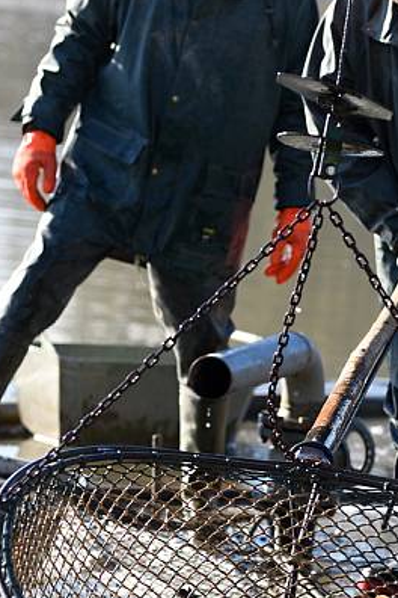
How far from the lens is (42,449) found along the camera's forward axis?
12.1 metres

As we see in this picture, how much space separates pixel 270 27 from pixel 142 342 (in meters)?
5.04

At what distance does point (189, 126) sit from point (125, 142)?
0.78 feet

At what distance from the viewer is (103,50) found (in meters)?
11.1

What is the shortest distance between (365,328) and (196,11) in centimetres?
623

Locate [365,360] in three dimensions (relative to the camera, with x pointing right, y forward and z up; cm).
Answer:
(38, 786, -14)

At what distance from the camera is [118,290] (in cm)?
1804

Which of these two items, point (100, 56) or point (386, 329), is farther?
point (100, 56)

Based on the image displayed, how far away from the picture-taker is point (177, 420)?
39.1 feet

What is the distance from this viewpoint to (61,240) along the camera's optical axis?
1088 centimetres

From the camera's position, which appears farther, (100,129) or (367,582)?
(100,129)

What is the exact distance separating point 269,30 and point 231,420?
133cm

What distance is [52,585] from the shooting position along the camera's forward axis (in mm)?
7137

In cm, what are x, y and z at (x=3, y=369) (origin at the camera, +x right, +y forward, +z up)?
(-61, 1093, -22)

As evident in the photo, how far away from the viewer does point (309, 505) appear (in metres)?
7.09

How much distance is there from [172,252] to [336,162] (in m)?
3.74

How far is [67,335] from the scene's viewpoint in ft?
52.7

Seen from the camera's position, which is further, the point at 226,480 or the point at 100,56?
the point at 100,56

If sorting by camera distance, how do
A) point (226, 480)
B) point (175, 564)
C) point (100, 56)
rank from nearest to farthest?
point (226, 480)
point (175, 564)
point (100, 56)

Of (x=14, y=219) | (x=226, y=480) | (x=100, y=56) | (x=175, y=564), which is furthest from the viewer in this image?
(x=14, y=219)

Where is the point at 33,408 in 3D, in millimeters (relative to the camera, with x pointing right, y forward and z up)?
(-582, 12271, -385)

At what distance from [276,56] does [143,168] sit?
22.5 inches

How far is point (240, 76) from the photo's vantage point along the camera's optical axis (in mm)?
11000
